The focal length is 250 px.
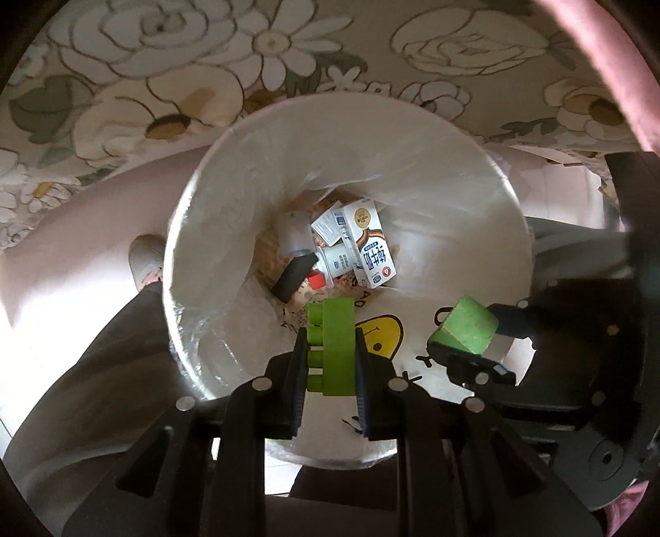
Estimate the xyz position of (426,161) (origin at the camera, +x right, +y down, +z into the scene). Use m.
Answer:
(0.064, -0.077, 0.152)

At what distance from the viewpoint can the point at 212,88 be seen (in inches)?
3.15

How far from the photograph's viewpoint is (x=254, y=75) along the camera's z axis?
0.271 feet

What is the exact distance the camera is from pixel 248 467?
0.04 meters

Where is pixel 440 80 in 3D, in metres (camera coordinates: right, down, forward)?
(0.055, -0.098, 0.091)

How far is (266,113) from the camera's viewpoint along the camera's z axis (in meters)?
0.10

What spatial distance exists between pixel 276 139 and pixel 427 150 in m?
0.09

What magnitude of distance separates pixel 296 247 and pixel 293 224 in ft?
0.11

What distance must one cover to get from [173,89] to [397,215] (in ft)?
0.90

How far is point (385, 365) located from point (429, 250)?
217 millimetres

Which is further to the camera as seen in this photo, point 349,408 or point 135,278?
point 135,278

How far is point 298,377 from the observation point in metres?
0.08

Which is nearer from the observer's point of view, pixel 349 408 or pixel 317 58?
pixel 317 58

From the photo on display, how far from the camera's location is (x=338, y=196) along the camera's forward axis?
328 mm

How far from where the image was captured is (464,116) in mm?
118

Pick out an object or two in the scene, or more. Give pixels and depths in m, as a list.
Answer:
- studded green brick (332, 347): 0.103 m
- yellow cartoon face sign (381, 335): 0.287 m

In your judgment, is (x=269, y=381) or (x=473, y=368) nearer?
(x=269, y=381)

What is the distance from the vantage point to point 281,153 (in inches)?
5.66
